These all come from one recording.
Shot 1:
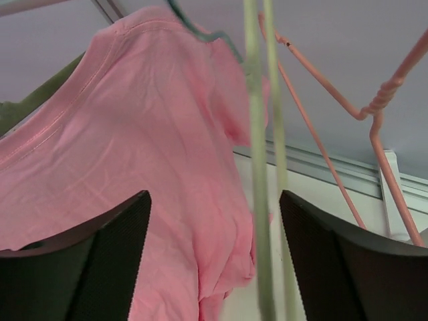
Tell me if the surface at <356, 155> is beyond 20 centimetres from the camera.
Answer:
yes
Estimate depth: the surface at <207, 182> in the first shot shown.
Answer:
It's 40.2 centimetres away.
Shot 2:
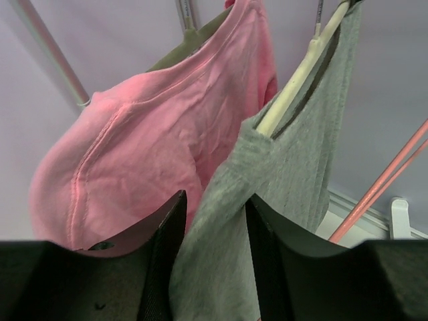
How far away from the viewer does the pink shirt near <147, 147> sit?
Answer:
Roughly 17.7 centimetres.
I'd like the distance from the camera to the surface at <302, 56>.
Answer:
That's 45.9 centimetres.
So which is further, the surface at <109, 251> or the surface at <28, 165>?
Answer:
The surface at <28, 165>, I'd say.
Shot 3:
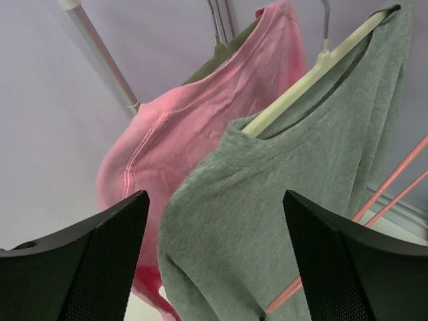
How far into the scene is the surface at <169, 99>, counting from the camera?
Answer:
About 20.0 centimetres from the camera.
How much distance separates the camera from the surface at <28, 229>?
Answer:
Roughly 50.0 centimetres.
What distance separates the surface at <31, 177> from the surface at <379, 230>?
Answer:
Close to 66.6 centimetres.
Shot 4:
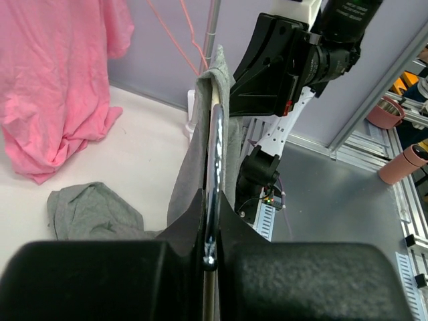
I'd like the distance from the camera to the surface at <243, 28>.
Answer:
Close to 71.1 centimetres.
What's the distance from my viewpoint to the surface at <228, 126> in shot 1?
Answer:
It's about 39.6 centimetres away.
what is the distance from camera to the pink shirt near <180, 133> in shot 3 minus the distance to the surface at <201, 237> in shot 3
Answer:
4.5 centimetres behind.
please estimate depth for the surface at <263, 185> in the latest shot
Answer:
It's 60.9 centimetres away.
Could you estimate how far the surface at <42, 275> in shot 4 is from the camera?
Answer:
Looks like 3.1 centimetres.
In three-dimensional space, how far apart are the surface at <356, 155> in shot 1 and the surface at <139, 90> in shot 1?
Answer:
Roughly 46.7 centimetres.
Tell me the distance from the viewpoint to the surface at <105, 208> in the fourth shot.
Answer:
Its depth is about 58.3 centimetres.
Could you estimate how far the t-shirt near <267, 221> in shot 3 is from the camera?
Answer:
22.3 centimetres from the camera.
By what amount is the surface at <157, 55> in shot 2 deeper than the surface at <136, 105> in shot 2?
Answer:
The surface at <157, 55> in shot 2 is farther by 39.2 centimetres.
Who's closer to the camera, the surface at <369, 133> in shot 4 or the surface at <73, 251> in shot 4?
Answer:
Looks like the surface at <73, 251> in shot 4.
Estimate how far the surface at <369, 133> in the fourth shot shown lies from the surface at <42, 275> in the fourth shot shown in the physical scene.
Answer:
roughly 116.8 centimetres
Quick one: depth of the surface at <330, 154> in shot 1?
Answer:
It's 58.0 centimetres away.
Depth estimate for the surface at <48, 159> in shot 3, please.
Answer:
The depth is 46.8 centimetres.
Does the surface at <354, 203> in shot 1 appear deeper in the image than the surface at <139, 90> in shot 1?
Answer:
yes
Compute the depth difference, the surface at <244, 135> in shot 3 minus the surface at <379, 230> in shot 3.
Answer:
Depth difference is -37.1 centimetres.
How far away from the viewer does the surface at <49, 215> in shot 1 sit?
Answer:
Estimated at 26.4 centimetres.
